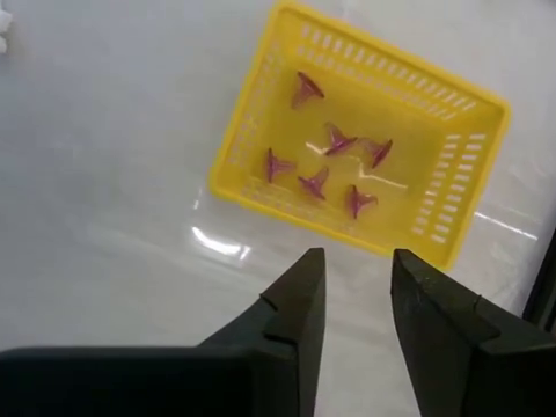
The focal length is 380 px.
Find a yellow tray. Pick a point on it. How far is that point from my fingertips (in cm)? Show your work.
Where the fingertips would meet: at (365, 271), depth ≈ 10.9 cm
Yellow tray: at (395, 100), depth ≈ 26.6 cm
Ahead = object depth - fingertip depth = 26.6 - 10.9 = 15.7 cm
Right of the fingertips ≈ 3.6 cm
Down from the fingertips ≈ -9.4 cm
Straight-line distance = sqrt(ahead^2 + right^2 + down^2) = sqrt(15.7^2 + 3.6^2 + (-9.4)^2) = 18.6 cm
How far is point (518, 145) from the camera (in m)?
0.295
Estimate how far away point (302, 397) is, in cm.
6.4
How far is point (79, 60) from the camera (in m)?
0.240
